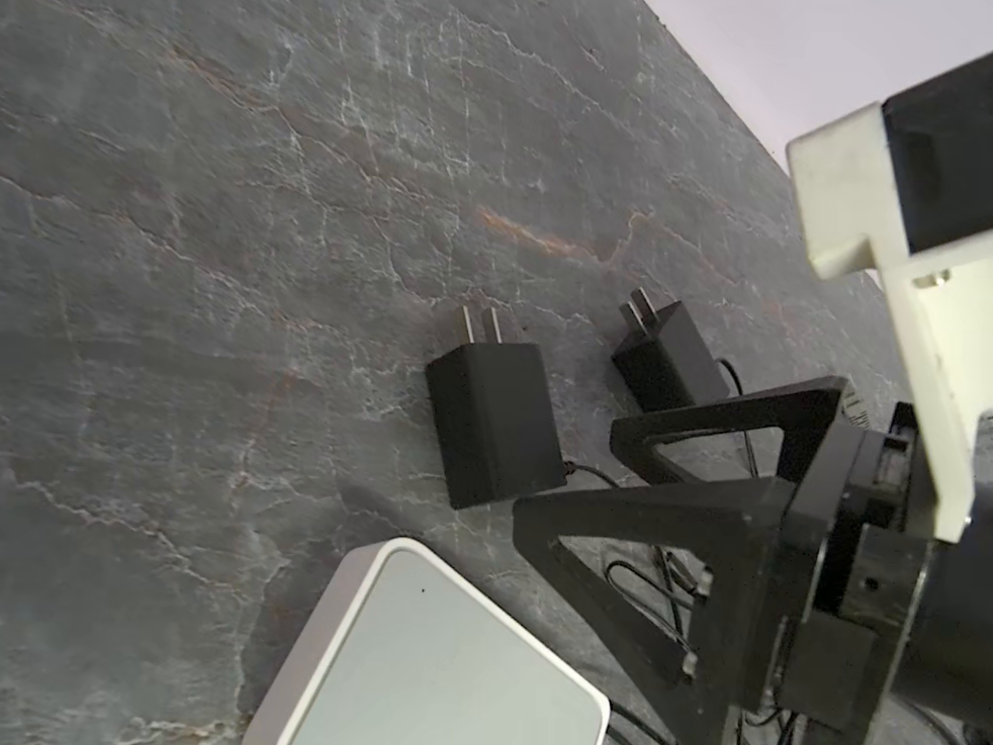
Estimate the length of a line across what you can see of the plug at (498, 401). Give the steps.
Physical size ≈ 4.1 cm
Edge pixels: (433, 415), (548, 391)
Size in the image = √((548 - 433)² + (415 - 391)²) = 117 px
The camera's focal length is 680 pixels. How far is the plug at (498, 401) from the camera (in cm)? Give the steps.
Distance = focal length × physical size / size in the image = 680 × 4.1 / 117 = 23.8 cm
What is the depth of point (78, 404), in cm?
16.5
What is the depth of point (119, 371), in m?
0.173
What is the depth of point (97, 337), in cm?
17.0
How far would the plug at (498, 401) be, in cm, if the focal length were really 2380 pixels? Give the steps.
Distance = focal length × physical size / size in the image = 2380 × 4.1 / 117 = 83.4 cm
